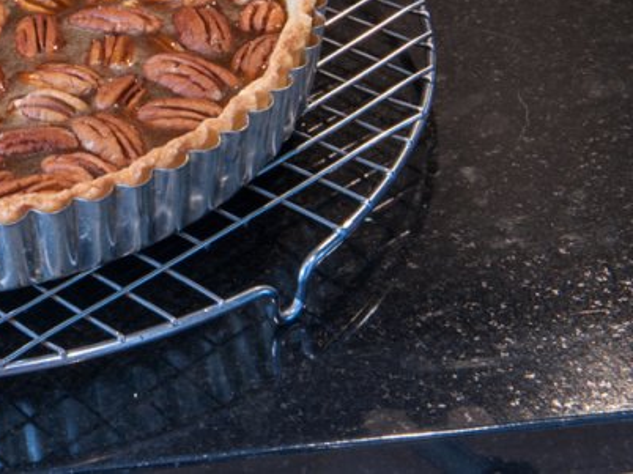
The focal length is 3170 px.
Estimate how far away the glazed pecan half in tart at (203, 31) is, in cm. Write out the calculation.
Opposite edges: (174, 30), (233, 30)
True size ≈ 2.3 cm
Size in pixels = 233 - 174 = 59 px
Depth = focal length × true size / size in pixels = 3170 × 2.3 / 59 = 123.6 cm
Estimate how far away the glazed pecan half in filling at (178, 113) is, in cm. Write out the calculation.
Opposite edges: (137, 110), (216, 116)
True size ≈ 3.0 cm
Size in pixels = √((216 - 137)² + (116 - 110)²) = 79 px
Depth = focal length × true size / size in pixels = 3170 × 3.0 / 79 = 120.4 cm
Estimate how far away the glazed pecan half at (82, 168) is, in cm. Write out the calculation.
Opposite edges: (43, 172), (109, 162)
True size ≈ 2.5 cm
Size in pixels = √((109 - 43)² + (172 - 162)²) = 67 px
Depth = focal length × true size / size in pixels = 3170 × 2.5 / 67 = 118.3 cm
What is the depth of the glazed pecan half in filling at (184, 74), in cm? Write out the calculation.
Opposite edges: (144, 61), (234, 91)
True size ≈ 3.6 cm
Size in pixels = √((234 - 144)² + (91 - 61)²) = 95 px
Depth = focal length × true size / size in pixels = 3170 × 3.6 / 95 = 120.1 cm
